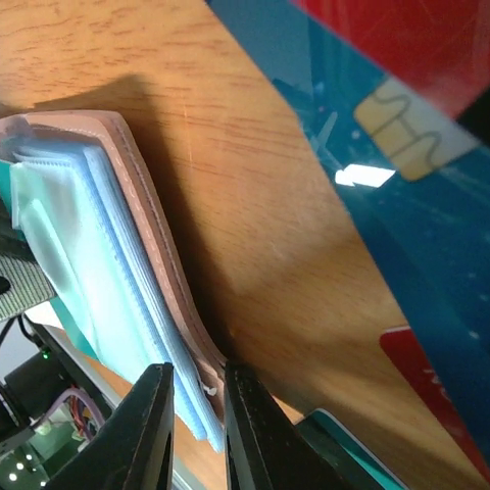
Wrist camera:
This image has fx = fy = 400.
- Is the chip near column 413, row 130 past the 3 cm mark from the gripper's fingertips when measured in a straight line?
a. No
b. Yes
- b.
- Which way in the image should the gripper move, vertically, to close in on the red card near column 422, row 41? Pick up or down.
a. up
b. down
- a.
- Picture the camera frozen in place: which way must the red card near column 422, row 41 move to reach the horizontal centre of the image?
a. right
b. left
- b.
